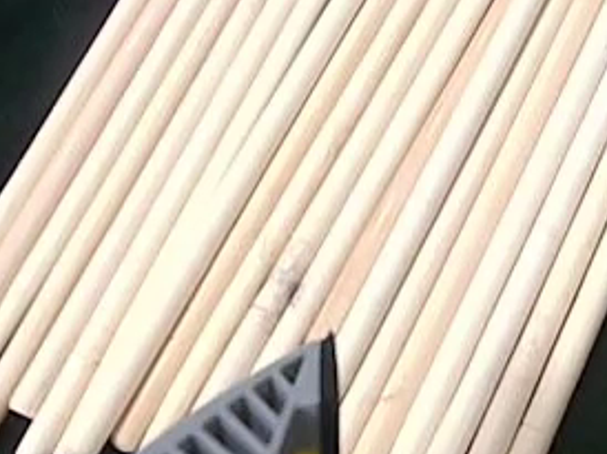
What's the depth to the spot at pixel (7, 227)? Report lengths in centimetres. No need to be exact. 19cm
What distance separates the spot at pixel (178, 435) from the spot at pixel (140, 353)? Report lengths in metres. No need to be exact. 0.06m
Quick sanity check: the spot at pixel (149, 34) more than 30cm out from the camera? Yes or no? no
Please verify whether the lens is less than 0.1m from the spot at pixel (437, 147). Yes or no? no
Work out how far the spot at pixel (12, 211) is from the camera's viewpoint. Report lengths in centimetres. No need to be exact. 19cm
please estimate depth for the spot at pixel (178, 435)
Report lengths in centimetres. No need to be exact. 11cm
